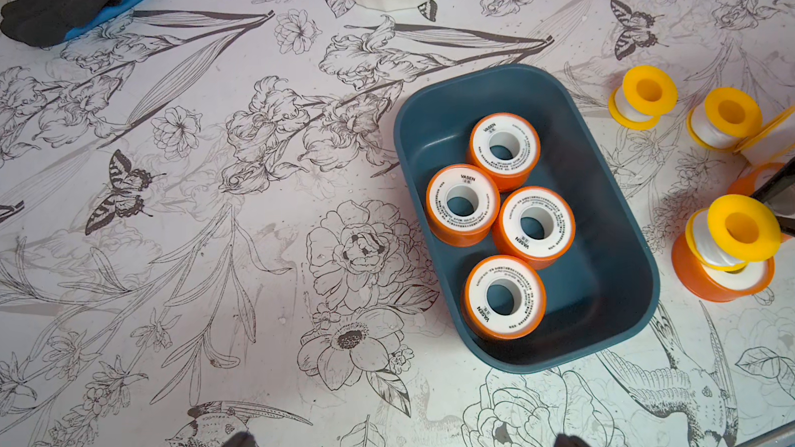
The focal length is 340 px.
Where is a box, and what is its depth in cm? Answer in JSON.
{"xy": [613, 261], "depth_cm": 29.4}
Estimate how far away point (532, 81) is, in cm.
31.8
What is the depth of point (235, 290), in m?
0.325
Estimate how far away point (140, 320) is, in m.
0.318
